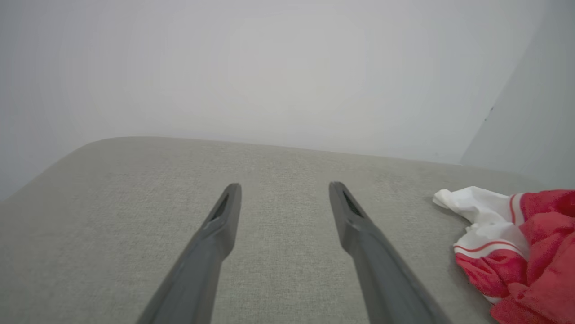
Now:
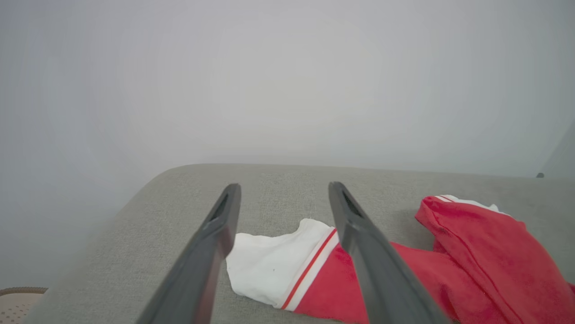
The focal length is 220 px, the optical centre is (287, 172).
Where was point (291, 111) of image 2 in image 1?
[237, 89]
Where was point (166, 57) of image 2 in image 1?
[98, 16]
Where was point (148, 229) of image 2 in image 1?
[61, 195]
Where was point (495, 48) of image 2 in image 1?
[423, 47]
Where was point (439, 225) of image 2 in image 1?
moved
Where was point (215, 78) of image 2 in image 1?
[154, 44]
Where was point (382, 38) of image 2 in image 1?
[327, 25]
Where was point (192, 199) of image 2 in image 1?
[118, 166]
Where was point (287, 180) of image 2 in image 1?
[228, 152]
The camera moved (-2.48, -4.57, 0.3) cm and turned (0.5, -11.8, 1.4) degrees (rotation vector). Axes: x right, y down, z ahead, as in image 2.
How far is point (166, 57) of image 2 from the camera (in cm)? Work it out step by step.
In image 1: (98, 16)
Lens distortion: too large to triangulate
Estimated depth ≈ 50.5 cm
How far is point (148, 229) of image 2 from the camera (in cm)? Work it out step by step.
In image 1: (61, 195)
Lens distortion: too large to triangulate
Estimated depth ≈ 32.2 cm
